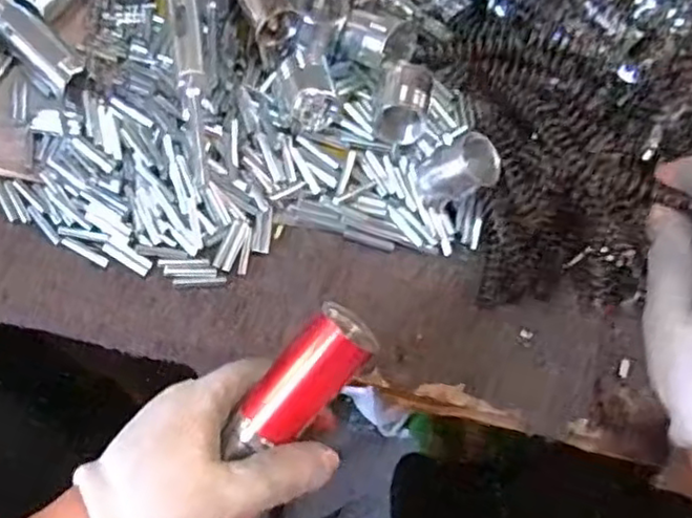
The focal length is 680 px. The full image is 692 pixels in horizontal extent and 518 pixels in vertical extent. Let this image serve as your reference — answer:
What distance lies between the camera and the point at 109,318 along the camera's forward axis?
344 millimetres

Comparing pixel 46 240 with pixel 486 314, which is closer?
pixel 46 240

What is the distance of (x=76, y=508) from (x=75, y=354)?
0.338 m

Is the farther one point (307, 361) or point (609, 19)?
point (609, 19)

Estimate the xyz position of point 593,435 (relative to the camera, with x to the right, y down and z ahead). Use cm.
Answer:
(12.4, 9.3, 37.4)

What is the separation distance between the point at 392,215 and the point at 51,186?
18.8 cm

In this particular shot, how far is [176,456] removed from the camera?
27.5 cm

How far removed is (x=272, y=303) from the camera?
1.184 ft

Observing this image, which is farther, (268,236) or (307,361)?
(268,236)

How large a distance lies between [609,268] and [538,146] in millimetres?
77

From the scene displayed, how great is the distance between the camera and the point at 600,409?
0.377 m

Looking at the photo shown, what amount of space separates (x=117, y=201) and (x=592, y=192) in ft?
0.853

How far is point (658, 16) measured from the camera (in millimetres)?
417

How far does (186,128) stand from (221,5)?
0.090 metres

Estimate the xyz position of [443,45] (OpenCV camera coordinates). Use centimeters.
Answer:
(5.3, -12.5, 43.8)

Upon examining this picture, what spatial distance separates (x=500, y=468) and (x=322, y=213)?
416mm

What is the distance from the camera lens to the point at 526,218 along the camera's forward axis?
1.319 ft

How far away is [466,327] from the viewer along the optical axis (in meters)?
0.380

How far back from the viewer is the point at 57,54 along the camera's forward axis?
37.2 cm

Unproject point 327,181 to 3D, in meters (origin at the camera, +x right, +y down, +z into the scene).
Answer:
(-0.013, -0.041, 0.388)

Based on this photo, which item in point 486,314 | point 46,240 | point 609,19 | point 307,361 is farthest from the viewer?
point 609,19

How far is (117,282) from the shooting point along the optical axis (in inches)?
13.69

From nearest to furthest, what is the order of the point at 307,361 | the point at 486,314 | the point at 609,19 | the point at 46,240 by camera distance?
1. the point at 307,361
2. the point at 46,240
3. the point at 486,314
4. the point at 609,19
